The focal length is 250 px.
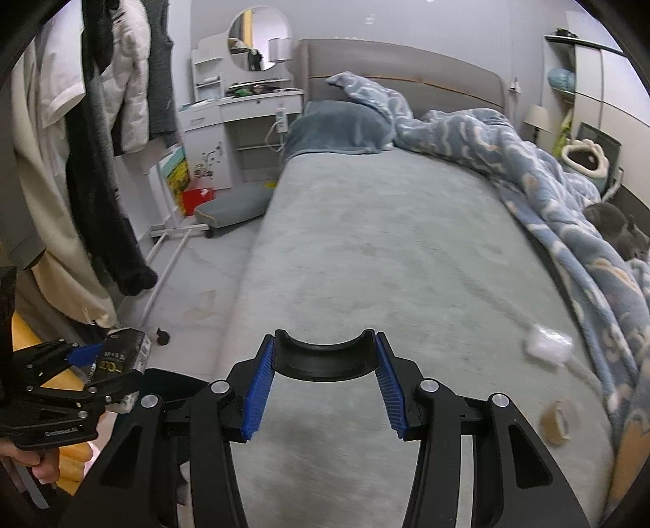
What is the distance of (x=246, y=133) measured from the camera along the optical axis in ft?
4.775

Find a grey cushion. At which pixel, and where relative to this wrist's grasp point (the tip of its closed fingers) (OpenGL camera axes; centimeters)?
(236, 207), offset (-46.3, 38.0, -109.1)

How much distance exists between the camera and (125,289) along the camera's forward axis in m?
0.474

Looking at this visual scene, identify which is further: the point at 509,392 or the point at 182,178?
the point at 182,178

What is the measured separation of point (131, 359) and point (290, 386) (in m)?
0.139

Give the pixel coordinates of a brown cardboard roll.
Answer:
(555, 423)

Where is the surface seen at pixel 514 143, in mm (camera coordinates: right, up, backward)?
(525, 358, -467)

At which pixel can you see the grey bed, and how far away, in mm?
(386, 252), 340 mm

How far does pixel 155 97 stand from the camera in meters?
0.572

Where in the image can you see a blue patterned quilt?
[549, 195]

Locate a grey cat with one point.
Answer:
(618,232)

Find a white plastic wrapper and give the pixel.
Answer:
(547, 345)

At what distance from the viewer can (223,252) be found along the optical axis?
1.096 metres

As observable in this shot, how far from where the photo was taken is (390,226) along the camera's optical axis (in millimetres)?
392

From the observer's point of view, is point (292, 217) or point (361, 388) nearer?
point (361, 388)

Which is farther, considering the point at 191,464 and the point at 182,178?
the point at 182,178

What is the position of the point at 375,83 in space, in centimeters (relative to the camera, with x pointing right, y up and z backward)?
(27.1, 100.6, -102.4)

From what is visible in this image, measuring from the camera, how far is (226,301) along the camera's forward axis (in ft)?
2.841

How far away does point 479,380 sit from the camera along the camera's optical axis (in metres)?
0.187

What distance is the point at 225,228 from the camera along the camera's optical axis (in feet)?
4.083

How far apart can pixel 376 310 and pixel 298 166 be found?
1.801ft

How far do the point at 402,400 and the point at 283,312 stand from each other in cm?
20.9

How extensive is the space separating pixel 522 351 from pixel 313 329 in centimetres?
23.7
